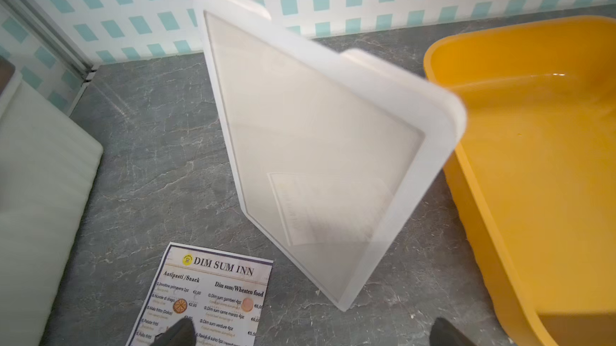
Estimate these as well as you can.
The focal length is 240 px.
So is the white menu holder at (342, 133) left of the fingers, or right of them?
Right.
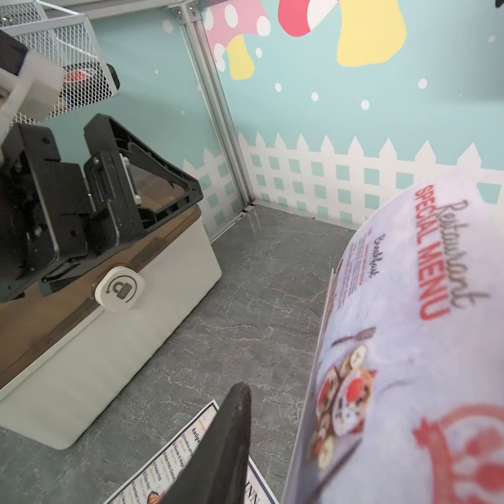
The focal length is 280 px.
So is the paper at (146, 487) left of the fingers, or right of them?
Left.
